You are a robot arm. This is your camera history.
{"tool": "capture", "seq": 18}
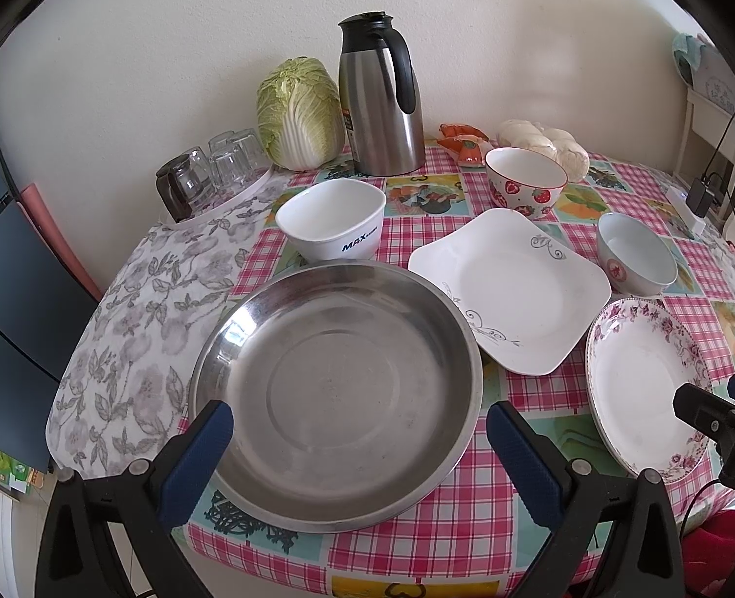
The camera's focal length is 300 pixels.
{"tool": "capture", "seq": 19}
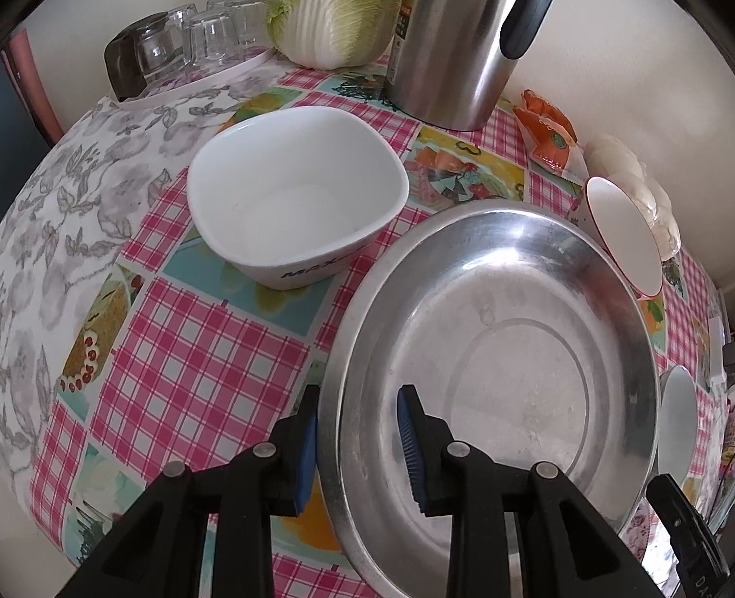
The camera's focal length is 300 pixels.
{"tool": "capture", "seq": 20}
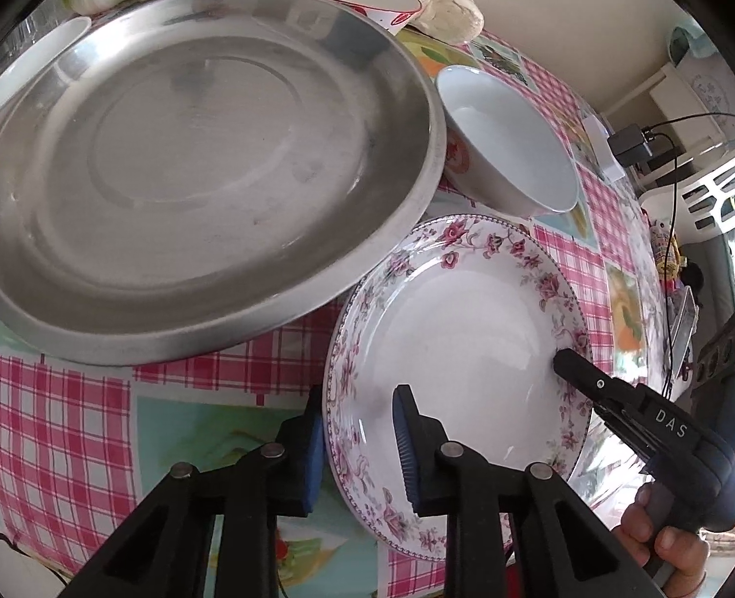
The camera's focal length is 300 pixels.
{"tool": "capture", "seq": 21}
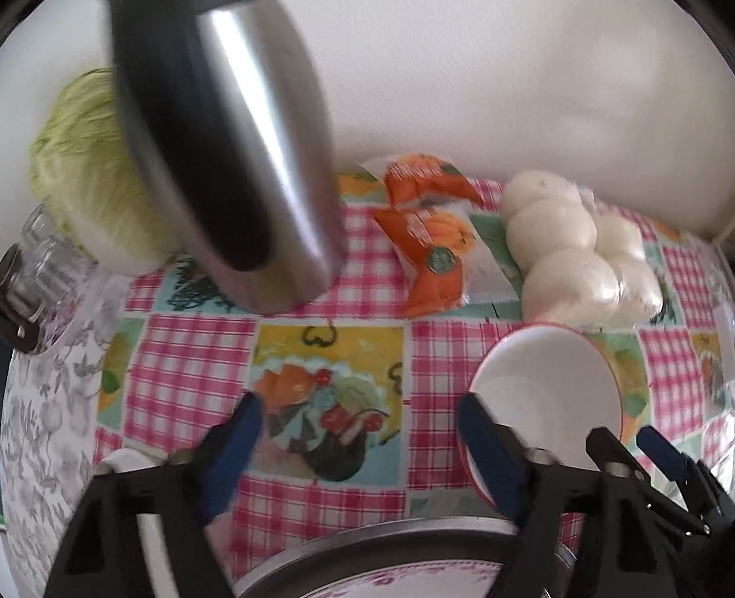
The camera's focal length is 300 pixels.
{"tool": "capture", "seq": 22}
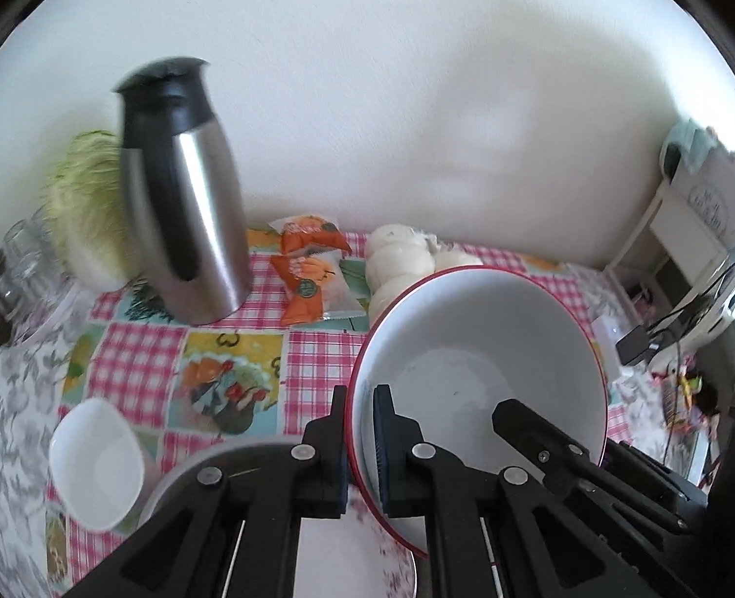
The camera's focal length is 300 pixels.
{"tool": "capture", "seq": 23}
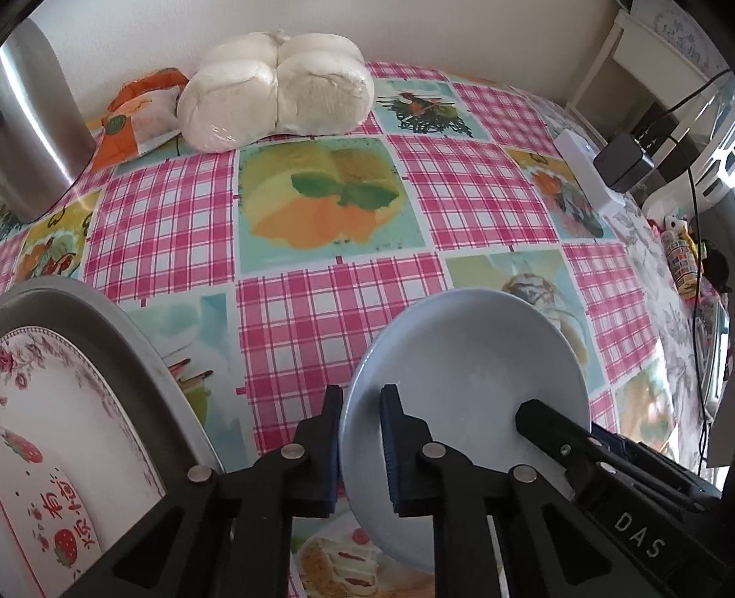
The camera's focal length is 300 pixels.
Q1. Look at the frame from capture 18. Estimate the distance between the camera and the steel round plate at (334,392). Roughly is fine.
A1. 23 cm from the camera.

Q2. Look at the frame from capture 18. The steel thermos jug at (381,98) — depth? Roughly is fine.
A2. I'd estimate 37 cm.

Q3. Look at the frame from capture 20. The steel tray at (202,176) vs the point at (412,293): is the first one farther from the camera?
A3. No.

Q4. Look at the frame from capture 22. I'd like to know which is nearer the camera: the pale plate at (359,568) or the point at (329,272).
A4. The nearer one is the pale plate at (359,568).

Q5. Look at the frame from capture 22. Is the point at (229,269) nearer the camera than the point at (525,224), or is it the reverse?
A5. The point at (229,269) is in front.

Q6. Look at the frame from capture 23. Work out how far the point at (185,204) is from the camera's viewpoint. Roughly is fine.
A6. It's roughly 17 cm from the lens.

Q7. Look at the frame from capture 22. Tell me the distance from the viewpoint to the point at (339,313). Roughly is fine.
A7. The point at (339,313) sits about 32 cm away.

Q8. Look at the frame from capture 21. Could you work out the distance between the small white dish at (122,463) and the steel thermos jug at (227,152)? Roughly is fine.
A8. ~19 cm

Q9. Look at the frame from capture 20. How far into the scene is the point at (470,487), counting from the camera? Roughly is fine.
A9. Depth: 6 cm.

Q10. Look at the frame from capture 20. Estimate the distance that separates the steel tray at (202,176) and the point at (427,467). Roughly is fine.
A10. Approximately 13 cm.

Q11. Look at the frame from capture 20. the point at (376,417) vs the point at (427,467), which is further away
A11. It's the point at (376,417).

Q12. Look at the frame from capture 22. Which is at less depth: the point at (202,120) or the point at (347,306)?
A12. Going with the point at (202,120).

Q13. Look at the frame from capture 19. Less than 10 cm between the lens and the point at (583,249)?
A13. No.

